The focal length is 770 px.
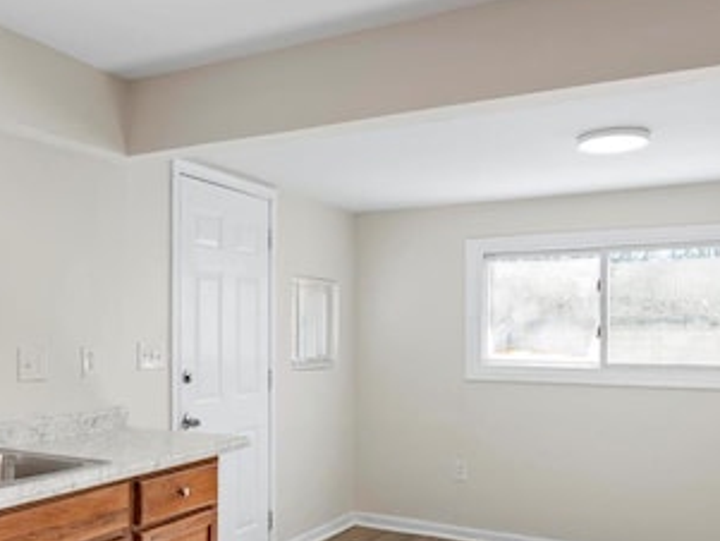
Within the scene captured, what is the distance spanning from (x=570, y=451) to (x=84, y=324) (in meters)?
3.06

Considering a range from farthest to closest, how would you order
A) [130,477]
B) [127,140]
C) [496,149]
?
[496,149] → [127,140] → [130,477]

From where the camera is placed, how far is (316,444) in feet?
15.9

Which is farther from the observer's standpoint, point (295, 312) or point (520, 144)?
point (295, 312)

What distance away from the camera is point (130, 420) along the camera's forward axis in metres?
3.21

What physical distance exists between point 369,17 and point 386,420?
3268 mm

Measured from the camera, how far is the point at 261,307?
4278 mm

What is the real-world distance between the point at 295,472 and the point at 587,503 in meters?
1.74

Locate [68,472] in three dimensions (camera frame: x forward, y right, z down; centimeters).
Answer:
(203, -81, 56)

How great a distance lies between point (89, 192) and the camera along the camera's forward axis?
3.05m

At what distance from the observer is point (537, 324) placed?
4.98 meters

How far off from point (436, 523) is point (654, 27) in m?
3.63

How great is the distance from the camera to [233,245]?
4.06 meters

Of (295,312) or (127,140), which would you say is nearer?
(127,140)

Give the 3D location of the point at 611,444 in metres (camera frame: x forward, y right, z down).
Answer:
(4.62, 1.46, 1.03)

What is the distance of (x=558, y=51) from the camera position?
93.8 inches

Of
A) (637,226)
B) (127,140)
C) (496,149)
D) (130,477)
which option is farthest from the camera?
(637,226)

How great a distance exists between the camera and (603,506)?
4.60 metres

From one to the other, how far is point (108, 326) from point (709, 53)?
2.31 metres

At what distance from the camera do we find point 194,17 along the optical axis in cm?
253

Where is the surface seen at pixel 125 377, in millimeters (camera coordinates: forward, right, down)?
(3185, -1005, 456)

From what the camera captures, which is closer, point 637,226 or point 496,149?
point 496,149

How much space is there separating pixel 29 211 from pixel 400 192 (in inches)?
96.4
